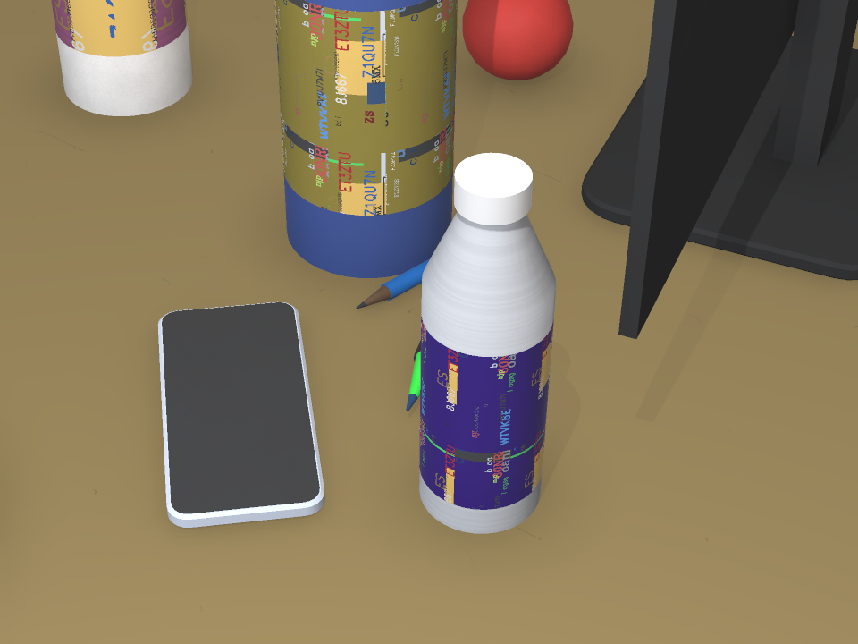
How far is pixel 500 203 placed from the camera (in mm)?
641

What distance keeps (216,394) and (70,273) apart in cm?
13.2

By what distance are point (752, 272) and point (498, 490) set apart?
9.16 inches

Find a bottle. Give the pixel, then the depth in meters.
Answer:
(485, 353), 0.673 meters

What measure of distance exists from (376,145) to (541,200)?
13.8 centimetres

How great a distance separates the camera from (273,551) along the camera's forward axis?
73.0cm

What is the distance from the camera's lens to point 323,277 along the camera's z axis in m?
0.875

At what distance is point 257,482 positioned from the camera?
2.460ft

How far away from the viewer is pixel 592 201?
91.6 cm

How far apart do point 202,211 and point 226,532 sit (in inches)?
9.35

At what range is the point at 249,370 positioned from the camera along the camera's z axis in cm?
80.7

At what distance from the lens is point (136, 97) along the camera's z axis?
98.2cm

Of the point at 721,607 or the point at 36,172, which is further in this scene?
the point at 36,172

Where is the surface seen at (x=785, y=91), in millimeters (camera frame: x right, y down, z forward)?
(192, -124, 919)

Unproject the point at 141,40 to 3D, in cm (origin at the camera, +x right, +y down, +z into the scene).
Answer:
(-16.2, -15.9, 96.1)

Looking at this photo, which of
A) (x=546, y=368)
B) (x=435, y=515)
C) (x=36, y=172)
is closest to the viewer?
(x=546, y=368)

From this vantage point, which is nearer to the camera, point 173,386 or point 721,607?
point 721,607

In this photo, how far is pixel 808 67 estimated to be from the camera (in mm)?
905
